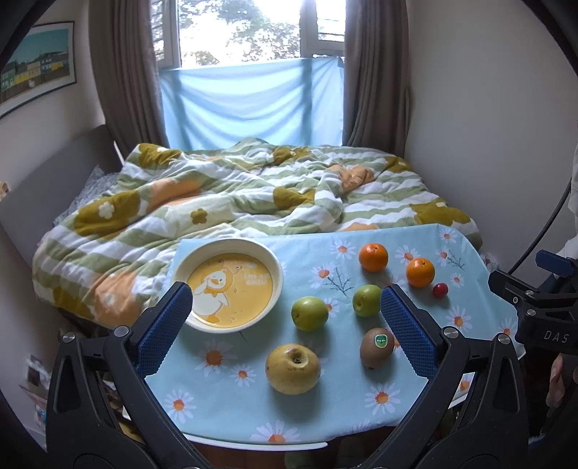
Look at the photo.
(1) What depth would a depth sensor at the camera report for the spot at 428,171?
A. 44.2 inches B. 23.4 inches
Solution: A
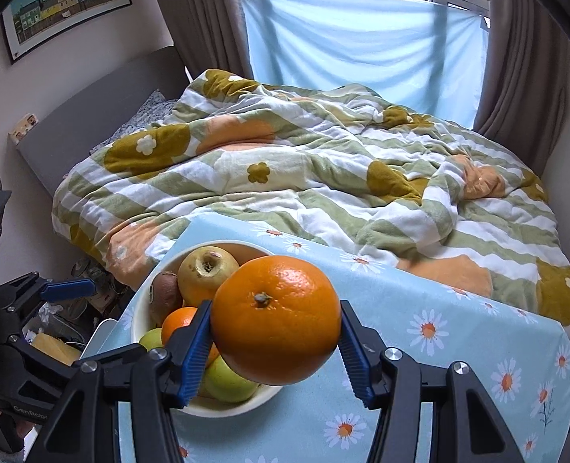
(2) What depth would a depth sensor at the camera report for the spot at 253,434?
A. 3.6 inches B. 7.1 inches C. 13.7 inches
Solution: B
